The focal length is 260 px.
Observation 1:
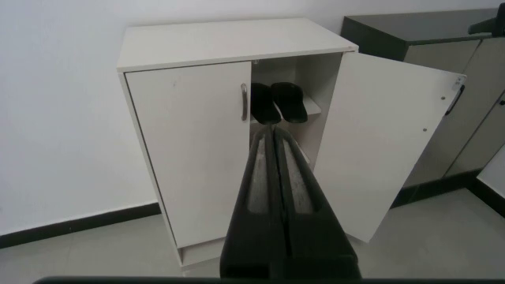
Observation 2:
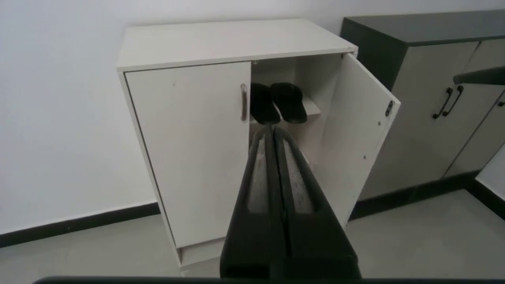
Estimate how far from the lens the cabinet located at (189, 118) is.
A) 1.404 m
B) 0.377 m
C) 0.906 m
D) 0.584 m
D) 0.584 m
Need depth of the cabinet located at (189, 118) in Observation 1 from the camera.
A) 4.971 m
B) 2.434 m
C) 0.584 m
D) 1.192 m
C) 0.584 m
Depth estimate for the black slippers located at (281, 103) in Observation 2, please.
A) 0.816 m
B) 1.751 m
A) 0.816 m
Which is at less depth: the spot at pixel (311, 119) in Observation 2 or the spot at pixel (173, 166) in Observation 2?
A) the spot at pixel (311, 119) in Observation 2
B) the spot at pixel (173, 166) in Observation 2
B) the spot at pixel (173, 166) in Observation 2
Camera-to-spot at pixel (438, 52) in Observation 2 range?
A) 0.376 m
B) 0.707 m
B) 0.707 m
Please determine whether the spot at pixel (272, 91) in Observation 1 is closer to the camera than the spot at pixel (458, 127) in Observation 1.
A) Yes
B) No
A) Yes
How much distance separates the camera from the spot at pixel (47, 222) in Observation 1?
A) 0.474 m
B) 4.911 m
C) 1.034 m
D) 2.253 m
C) 1.034 m
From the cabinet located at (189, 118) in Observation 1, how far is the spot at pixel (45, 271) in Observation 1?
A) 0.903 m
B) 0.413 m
A) 0.903 m
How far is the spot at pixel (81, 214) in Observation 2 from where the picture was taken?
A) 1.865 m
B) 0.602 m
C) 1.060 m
C) 1.060 m
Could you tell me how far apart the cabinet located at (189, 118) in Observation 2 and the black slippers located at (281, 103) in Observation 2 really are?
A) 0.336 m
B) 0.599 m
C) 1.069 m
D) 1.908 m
A) 0.336 m
